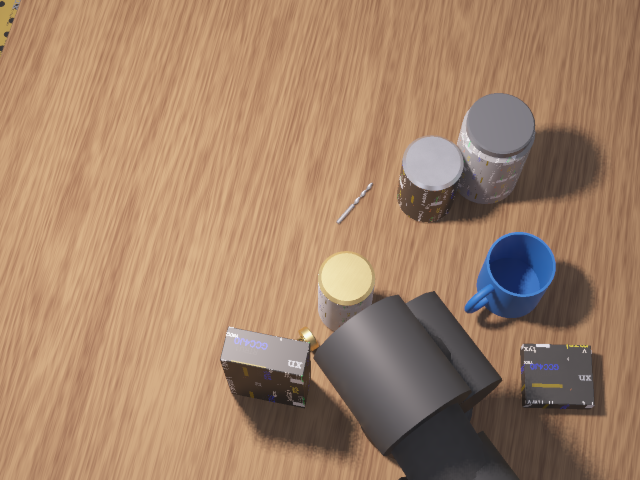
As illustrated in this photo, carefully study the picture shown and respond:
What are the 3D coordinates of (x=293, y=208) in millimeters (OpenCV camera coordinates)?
(-34, -41, 1393)

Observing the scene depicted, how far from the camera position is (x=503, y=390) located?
130.7cm

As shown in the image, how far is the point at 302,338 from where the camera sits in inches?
51.52

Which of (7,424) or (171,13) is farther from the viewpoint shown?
(171,13)

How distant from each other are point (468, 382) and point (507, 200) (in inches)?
15.92

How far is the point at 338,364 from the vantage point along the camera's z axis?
99.8 centimetres

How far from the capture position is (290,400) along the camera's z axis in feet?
4.174

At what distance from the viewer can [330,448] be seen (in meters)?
1.281

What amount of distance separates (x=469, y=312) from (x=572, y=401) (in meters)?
0.160

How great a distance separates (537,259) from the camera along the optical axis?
4.351ft

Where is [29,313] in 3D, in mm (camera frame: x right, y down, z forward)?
(-363, 92, 1342)

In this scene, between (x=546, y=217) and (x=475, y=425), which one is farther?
(x=546, y=217)

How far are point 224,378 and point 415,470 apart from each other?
0.374 m

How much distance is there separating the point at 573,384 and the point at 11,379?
2.233 ft

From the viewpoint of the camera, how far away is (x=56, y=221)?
138.6 cm

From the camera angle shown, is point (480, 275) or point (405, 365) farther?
point (480, 275)

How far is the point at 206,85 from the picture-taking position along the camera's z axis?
1.458 m
